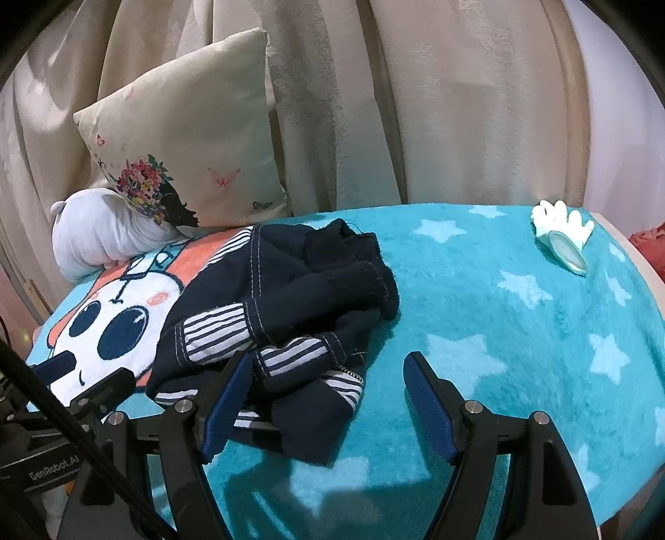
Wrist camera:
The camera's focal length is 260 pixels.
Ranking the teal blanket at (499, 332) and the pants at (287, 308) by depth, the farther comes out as the teal blanket.
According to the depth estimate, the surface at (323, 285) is 5.7 in from the camera.
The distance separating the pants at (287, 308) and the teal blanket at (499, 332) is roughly 6.1 in.
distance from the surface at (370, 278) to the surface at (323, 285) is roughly 1.2 in
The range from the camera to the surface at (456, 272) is 8.5 in.
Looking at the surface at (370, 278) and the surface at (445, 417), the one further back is the surface at (370, 278).
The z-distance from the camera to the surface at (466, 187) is 12.8 in.
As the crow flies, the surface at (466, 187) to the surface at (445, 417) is 14.3 in.
